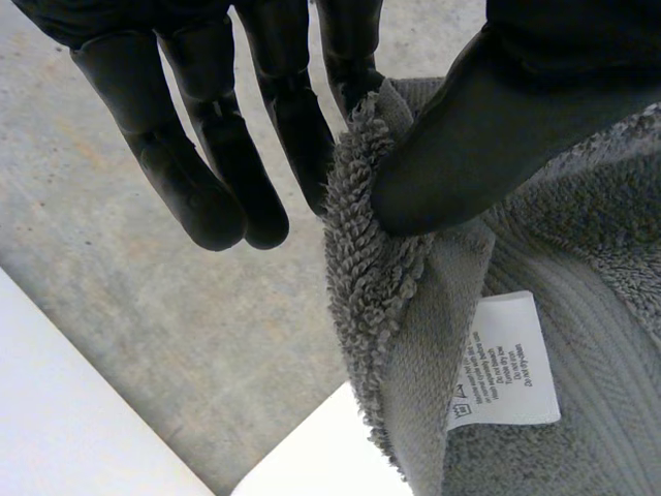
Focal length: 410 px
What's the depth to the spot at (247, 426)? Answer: 0.697 m
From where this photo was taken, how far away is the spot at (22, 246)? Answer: 0.651 m
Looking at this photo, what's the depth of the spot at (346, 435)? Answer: 0.560 m
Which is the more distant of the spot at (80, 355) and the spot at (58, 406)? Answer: the spot at (80, 355)
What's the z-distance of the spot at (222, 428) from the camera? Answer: 0.691 m
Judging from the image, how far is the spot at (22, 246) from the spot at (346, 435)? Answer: 0.592 m
